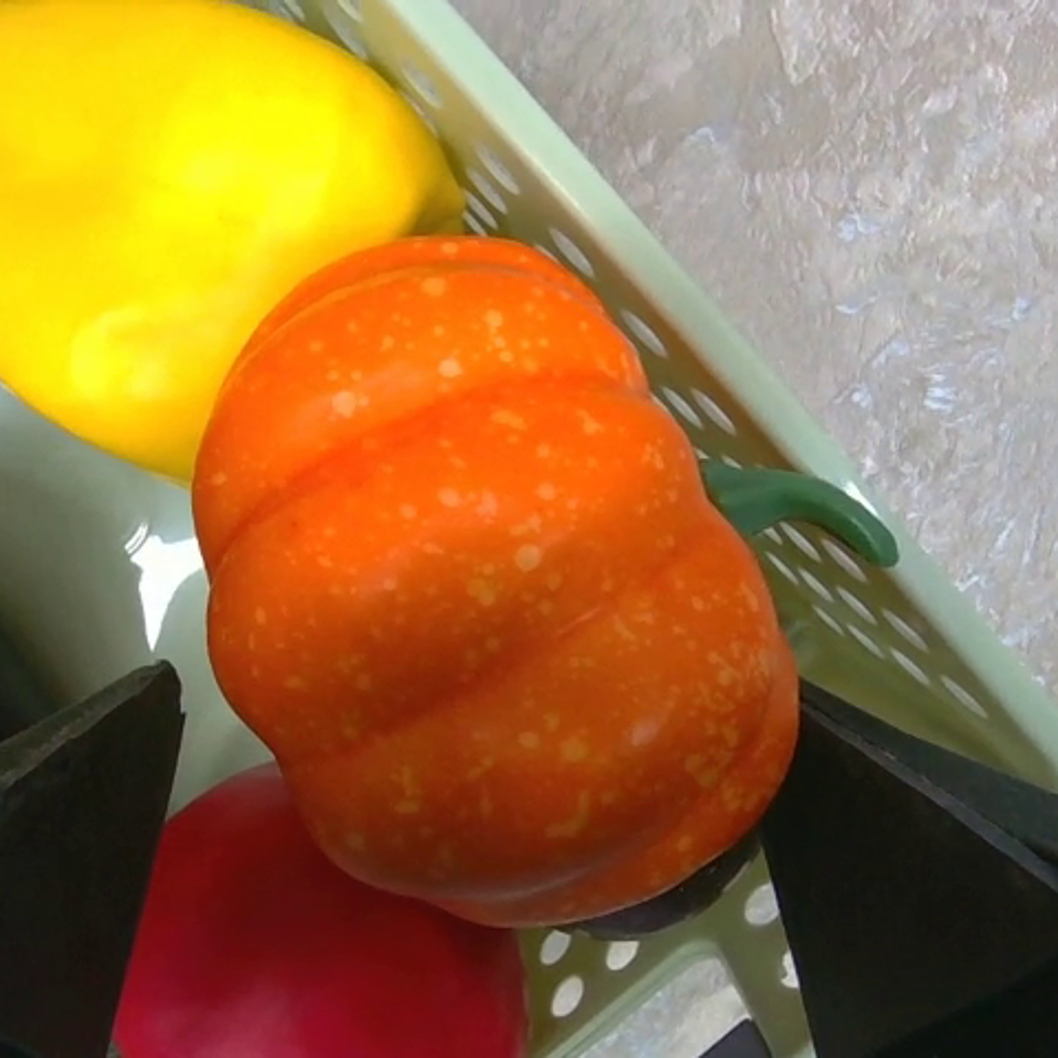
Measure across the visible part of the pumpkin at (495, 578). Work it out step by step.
True size ≈ 5.2 cm
Edges: (252, 727), (693, 458)
Size in the image = √((693 − 252)² + (727 − 458)²) = 517 px
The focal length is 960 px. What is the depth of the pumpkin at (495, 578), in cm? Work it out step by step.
Distance from the camera = focal length × true size / size in the image = 960 × 5.2 / 517 = 9.7 cm
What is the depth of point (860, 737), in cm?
11.2
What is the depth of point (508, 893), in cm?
9.6
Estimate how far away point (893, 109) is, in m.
0.19
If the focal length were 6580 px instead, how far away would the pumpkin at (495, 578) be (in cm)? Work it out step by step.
Distance from the camera = focal length × true size / size in the image = 6580 × 5.2 / 517 = 66.2 cm
